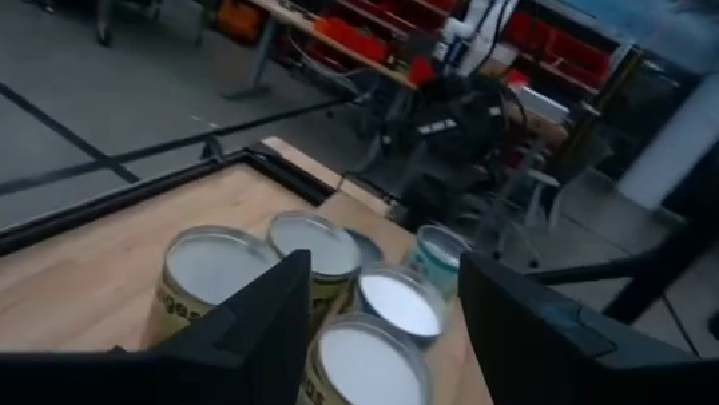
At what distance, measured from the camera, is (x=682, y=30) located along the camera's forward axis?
398.9 cm

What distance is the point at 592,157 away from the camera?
10.055 feet

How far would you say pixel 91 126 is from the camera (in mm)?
2255

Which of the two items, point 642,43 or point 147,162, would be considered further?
point 642,43

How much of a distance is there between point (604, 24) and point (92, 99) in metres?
4.363

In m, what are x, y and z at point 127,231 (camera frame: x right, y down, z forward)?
(-0.311, 0.039, 0.573)

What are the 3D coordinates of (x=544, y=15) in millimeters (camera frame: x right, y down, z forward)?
(1771, -1791, 4127)

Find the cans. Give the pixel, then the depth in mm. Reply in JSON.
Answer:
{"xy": [364, 364], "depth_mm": 231}

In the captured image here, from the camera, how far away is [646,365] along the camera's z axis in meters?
0.056

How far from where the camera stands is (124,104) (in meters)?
2.604

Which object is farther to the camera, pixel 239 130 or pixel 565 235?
pixel 565 235

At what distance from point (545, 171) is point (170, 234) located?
9.619 ft

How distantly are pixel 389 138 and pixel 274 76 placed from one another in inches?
157.64

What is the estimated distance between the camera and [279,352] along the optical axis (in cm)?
7.4

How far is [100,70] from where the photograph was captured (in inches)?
112.79

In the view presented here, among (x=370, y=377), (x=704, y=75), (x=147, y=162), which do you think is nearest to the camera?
(x=370, y=377)

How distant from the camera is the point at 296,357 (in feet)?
0.288

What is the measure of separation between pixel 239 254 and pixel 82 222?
0.402 metres
